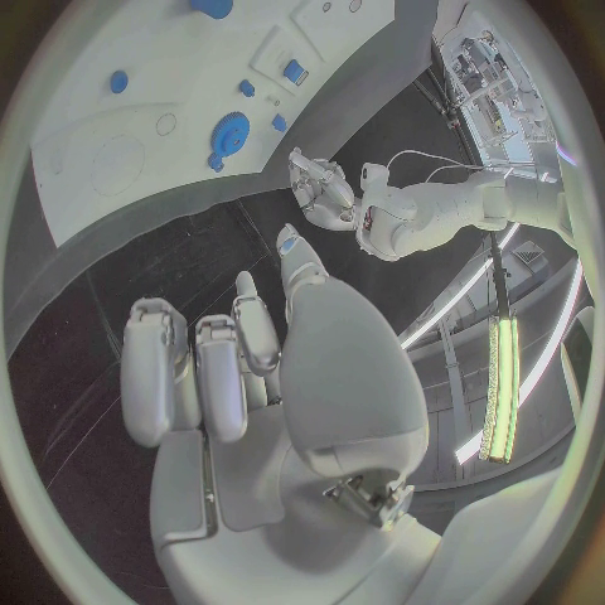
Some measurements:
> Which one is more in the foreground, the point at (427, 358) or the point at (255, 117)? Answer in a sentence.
Of the two, the point at (427, 358) and the point at (255, 117), the one nearest the camera is the point at (255, 117).
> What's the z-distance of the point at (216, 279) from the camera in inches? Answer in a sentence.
Relative to the camera, the point at (216, 279) sits at a depth of 29.4 inches.
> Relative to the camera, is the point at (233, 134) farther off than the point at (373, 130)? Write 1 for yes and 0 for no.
0
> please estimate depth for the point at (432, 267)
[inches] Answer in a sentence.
Along the camera's viewing axis, the point at (432, 267) is 37.5 inches out.
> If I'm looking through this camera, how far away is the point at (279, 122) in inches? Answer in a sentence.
The range from the camera to the point at (279, 122) is 9.1 inches.
